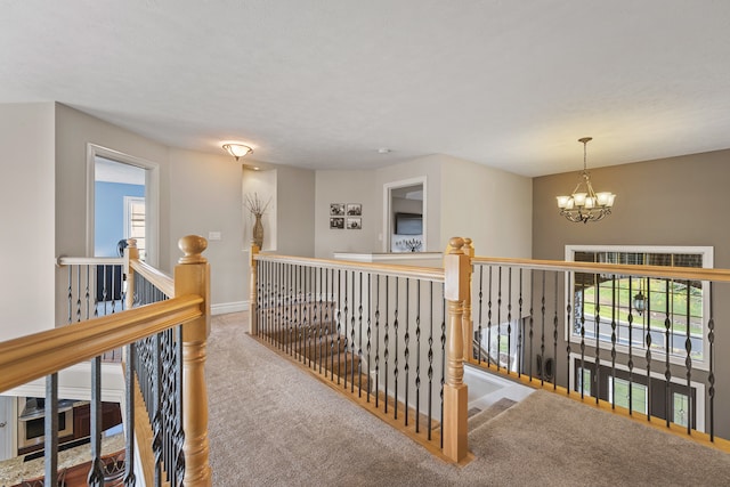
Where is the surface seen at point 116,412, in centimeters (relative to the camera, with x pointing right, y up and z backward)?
(-430, -292, -561)

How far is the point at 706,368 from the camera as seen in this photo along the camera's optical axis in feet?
15.0

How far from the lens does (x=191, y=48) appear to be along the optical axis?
6.93 ft

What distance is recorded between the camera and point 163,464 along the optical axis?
1590 millimetres

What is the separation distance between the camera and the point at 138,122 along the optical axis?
11.2 feet

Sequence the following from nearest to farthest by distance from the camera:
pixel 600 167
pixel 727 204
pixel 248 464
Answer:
1. pixel 248 464
2. pixel 727 204
3. pixel 600 167

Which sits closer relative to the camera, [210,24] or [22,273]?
[210,24]

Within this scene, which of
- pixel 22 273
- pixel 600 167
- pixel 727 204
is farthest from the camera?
pixel 600 167

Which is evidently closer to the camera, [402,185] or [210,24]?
[210,24]

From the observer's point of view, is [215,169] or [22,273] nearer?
[22,273]

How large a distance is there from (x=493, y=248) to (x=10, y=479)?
7.41 meters

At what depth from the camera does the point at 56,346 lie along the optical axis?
617 millimetres

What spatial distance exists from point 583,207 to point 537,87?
2.43 meters

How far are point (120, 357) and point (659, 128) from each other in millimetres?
6319

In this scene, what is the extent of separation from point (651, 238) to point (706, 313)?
4.01 feet

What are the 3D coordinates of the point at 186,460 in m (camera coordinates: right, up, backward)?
(-0.56, -0.67, -1.01)

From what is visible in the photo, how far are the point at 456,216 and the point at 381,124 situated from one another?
208 cm

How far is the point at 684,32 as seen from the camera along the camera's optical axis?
196cm

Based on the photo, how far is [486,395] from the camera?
15.7ft

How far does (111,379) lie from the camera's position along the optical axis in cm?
315

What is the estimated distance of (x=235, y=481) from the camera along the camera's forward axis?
1.53m

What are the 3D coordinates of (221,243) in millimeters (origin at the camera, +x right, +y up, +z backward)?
(-2099, 0, -4746)

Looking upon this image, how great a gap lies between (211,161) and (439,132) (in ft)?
10.5
